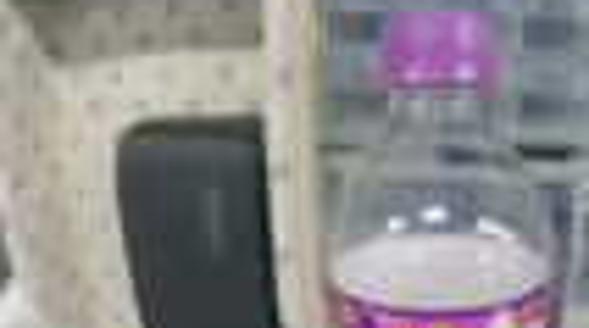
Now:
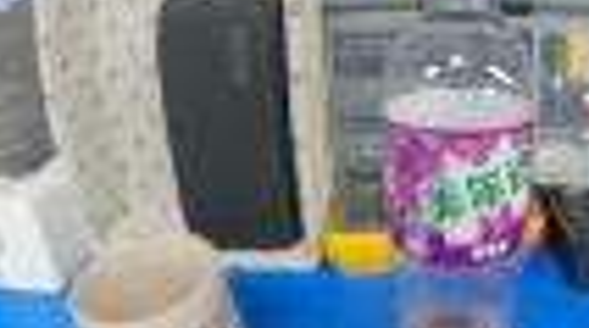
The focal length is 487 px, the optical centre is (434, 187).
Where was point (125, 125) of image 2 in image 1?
[94, 250]
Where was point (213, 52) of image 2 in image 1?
[182, 211]
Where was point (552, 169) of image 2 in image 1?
out of view
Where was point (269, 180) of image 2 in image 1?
out of view
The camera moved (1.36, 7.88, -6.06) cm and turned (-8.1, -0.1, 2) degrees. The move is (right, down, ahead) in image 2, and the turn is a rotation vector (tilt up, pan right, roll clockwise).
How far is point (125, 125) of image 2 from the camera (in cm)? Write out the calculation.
Same point in image 1: (94, 250)
Lens distortion: too large to triangulate
Depth ≈ 41.1 cm
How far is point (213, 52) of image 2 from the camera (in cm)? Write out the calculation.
Same point in image 1: (182, 211)
Lens distortion: too large to triangulate
Depth ≈ 31.2 cm
